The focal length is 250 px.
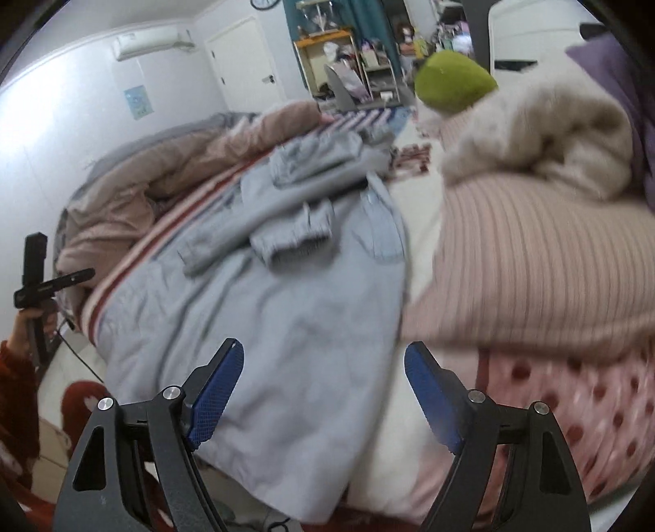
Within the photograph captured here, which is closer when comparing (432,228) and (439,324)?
(439,324)

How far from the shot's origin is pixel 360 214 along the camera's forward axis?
1.219 feet

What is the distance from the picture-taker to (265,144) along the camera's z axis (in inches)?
35.00

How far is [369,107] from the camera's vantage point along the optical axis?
149.9cm

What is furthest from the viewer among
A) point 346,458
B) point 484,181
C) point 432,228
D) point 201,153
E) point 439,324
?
point 201,153

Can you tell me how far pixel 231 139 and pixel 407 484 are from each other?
1.019 m

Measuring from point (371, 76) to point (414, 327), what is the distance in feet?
9.600

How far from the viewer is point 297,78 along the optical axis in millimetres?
2403

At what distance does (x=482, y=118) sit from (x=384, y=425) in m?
0.340

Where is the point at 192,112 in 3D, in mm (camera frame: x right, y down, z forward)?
(-1692, -2155, 2438)

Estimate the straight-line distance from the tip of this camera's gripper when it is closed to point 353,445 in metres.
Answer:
0.090

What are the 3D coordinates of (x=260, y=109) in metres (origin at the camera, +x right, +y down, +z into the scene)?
(-0.845, -2.337, 2.845)

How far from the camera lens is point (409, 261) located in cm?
28.5

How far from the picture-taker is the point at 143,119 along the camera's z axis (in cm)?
185.2

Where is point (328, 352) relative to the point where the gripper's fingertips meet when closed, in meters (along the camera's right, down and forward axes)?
(0.004, 0.027, 0.081)

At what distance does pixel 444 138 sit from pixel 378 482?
2.035ft

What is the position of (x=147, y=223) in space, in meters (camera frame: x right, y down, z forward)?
(-0.543, -0.170, 0.638)

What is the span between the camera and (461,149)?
0.878 feet

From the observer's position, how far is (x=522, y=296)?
0.499 feet

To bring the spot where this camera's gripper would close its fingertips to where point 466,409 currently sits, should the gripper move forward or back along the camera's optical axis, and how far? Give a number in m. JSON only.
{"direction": "back", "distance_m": 0.068}

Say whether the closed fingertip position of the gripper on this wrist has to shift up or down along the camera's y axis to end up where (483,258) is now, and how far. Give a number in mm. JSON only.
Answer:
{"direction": "up", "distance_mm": 54}

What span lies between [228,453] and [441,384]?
0.606 ft

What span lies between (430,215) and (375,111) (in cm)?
96.3

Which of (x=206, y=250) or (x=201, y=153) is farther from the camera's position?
(x=201, y=153)

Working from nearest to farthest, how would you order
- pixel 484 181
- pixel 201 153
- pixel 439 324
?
1. pixel 439 324
2. pixel 484 181
3. pixel 201 153

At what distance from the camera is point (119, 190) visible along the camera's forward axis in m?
0.534

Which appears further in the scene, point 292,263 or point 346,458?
point 292,263
